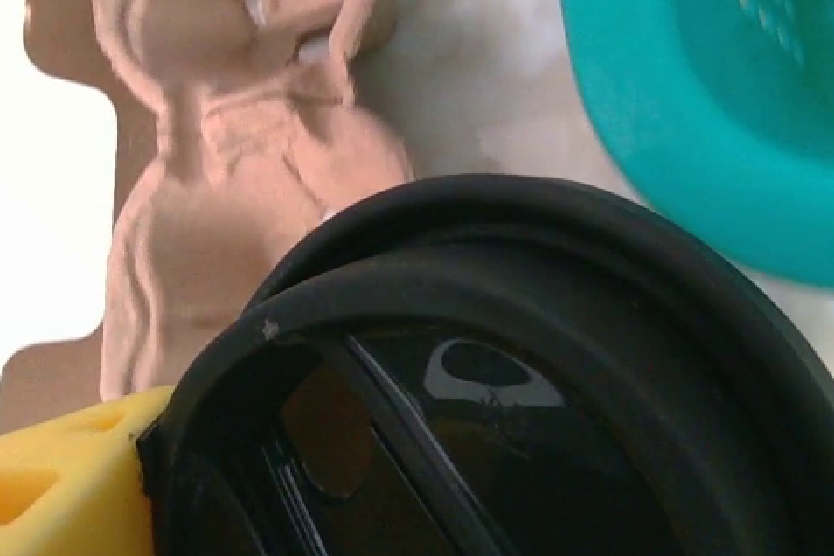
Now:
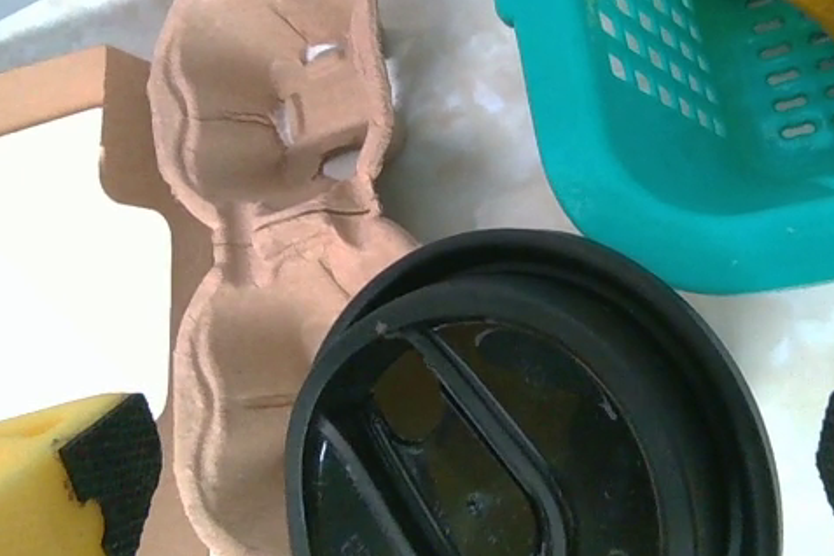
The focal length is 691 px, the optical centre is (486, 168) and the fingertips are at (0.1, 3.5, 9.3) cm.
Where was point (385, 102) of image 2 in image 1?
out of view
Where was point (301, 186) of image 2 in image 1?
[271, 71]
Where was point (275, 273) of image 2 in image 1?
[230, 170]
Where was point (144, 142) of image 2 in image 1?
[81, 5]
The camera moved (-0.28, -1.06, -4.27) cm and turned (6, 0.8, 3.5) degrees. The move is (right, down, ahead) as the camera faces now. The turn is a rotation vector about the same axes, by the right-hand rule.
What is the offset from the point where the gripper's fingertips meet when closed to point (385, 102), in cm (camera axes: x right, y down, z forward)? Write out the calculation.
Match in image 1: out of view, so can't triangulate
Depth ~ 22.2 cm
Right of the camera = (x - centre x) * depth / focal length = (385 - 486) * 22.2 / 691 = -3.2 cm
Down from the camera = (y - centre y) * depth / focal length = (102 - 168) * 22.2 / 691 = -2.1 cm
Offset = (right, down, depth) - fingertips = (-3.2, -2.1, 22.2) - (0.1, 3.5, 9.3) = (-3.3, -5.6, 12.9) cm
Between the fingers? no
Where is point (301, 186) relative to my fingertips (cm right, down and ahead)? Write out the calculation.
Match in image 1: (271, 71)
Lens distortion: small
Corrected for the turn = (271, 71) rotated by (-6, -0.8, -3.5) degrees = (259, 157)
Parallax in x = 259 - 301 = -42 px
Pixels from centre = 259 - 486 = -227 px
Depth = (focal length * move right - pixels from centre * move ahead) / parallax = (691 * (-0.28) - (-227) * (-4.27)) / (-42) = (-193.48 - 969.29) / (-42) = -1162.77 / (-42) = 27.7 cm
Right of the camera = (x - centre x) * depth / focal length = (301 - 486) * 27.7 / 691 = -7.4 cm
Down from the camera = (y - centre y) * depth / focal length = (186 - 168) * 27.7 / 691 = 0.7 cm
Offset = (right, down, depth) - fingertips = (-7.4, 0.7, 27.7) - (0.1, 3.5, 9.3) = (-7.5, -2.8, 18.4) cm
Between the fingers? no
